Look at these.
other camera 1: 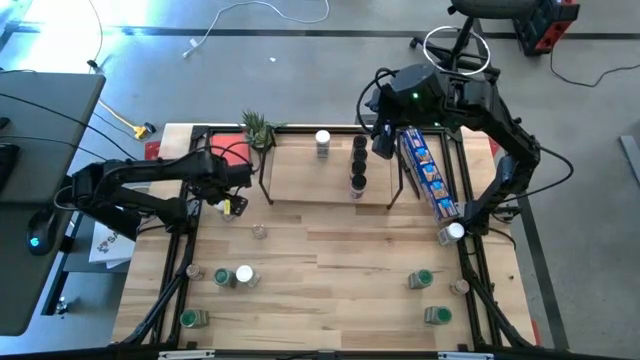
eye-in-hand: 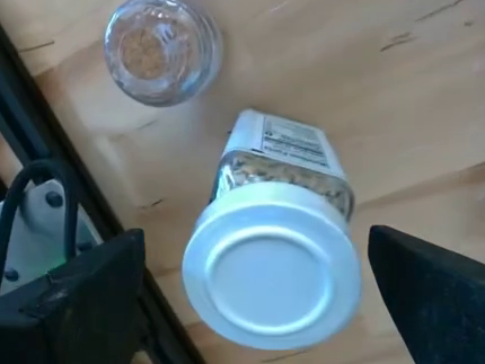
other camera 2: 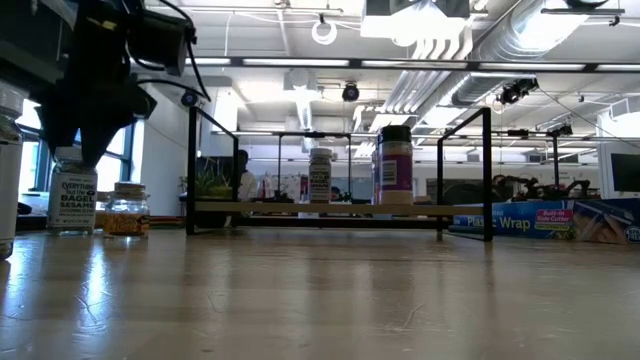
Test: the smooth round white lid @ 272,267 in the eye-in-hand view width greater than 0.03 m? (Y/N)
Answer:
Y
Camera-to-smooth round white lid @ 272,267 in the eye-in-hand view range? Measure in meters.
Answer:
0.083
